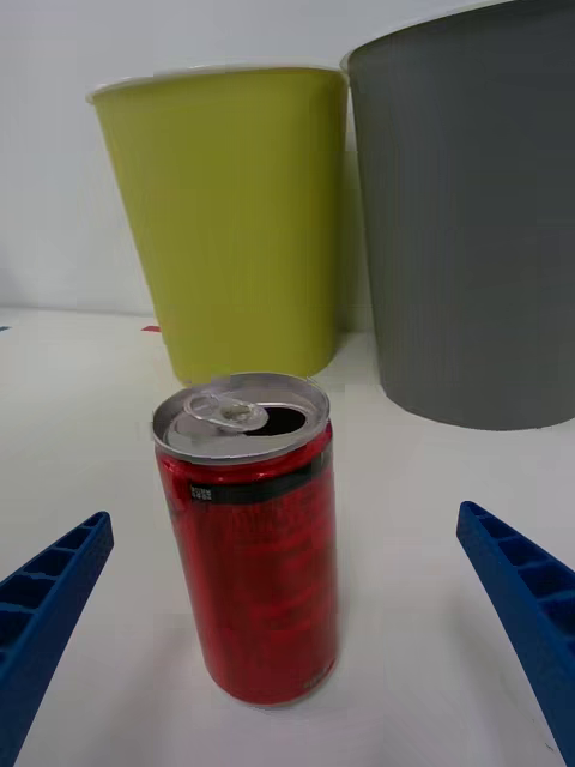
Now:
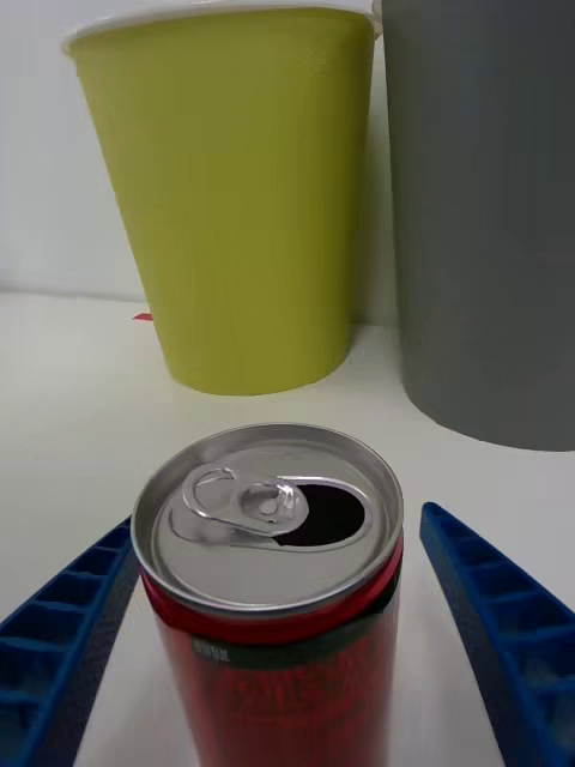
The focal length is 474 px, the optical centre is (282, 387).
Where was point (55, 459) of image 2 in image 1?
[76, 443]
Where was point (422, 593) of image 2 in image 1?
[382, 534]
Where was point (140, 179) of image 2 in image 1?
[151, 204]
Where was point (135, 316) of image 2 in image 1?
[143, 328]
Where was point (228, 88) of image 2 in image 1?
[224, 130]
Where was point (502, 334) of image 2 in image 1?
[454, 329]
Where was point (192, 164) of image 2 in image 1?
[195, 192]
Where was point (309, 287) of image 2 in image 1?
[296, 295]
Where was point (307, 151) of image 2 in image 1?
[291, 180]
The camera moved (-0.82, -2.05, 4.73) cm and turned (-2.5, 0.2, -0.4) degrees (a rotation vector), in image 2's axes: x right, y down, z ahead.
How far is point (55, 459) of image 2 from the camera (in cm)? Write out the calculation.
Match in image 1: (76, 443)
Lens distortion: small
Without the rotation = (76, 443) rotated by (2.5, -0.2, 0.4) degrees = (75, 421)
Disparity in y = 421 − 459 = -38 px
Pixels from centre = 421 − 387 = 34 px
Depth = (focal length × move down − pixels from centre × move ahead) ÷ disparity = (474 × (-2.05) − 34 × 4.73) ÷ (-38) = (-971.7 − 160.82) ÷ (-38) = -1132.52 ÷ (-38) = 29.8 cm
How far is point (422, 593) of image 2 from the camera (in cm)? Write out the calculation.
Match in image 1: (382, 534)
Lens distortion: small
Without the rotation = (382, 534) rotated by (2.5, -0.2, 0.4) degrees = (378, 512)
Disparity in y = 512 − 593 = -81 px
Pixels from centre = 512 − 387 = 125 px
Depth = (focal length × move down − pixels from centre × move ahead) ÷ disparity = (474 × (-2.05) − 125 × 4.73) ÷ (-81) = (-971.7 − 591.25) ÷ (-81) = -1562.95 ÷ (-81) = 19.3 cm
